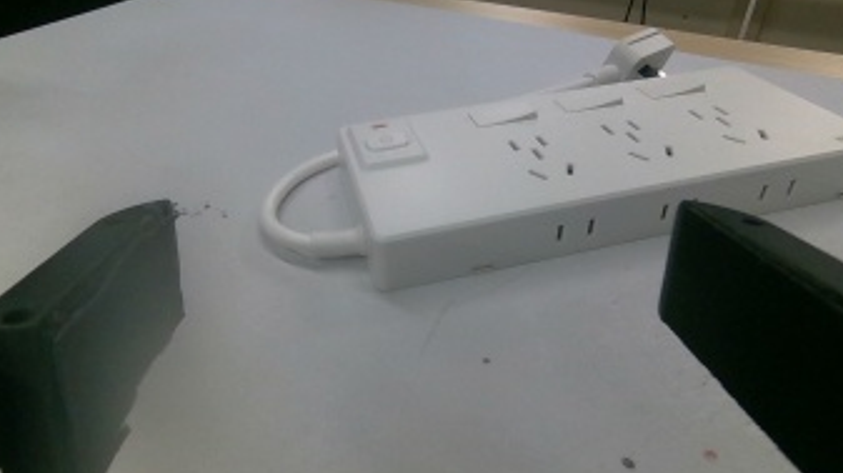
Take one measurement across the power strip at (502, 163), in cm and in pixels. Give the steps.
True span ≈ 24.9 cm
Endpoints: (261, 213), (807, 100)
Span in pixels = √((807 - 261)² + (213 - 100)²) = 558 px
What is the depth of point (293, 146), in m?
0.29
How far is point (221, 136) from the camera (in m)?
0.31
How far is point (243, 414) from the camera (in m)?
0.16
